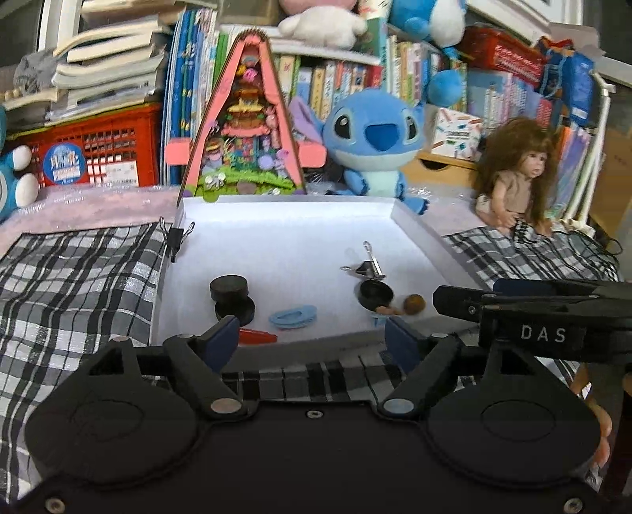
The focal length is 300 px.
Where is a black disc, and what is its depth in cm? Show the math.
Pixel: (247, 304)
Edges: (216, 316), (255, 309)
Size in pixels = √((255 - 216)² + (316 - 309)²) = 40 px
Actual size ≈ 3.3 cm
Depth = focal length × actual size / size in pixels = 300 × 3.3 / 40 = 24.8 cm
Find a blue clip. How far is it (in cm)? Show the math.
Pixel: (299, 316)
Edges: (272, 324), (316, 313)
Size in pixels = √((316 - 272)² + (324 - 313)²) = 45 px
Actual size ≈ 3.7 cm
Depth = focal length × actual size / size in pixels = 300 × 3.7 / 45 = 24.7 cm
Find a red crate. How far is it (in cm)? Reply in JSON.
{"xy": [119, 141], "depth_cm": 37.3}
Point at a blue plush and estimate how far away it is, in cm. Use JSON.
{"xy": [437, 22], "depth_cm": 41.0}
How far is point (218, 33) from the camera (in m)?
0.349
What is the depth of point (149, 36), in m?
0.288
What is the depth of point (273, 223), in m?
0.363
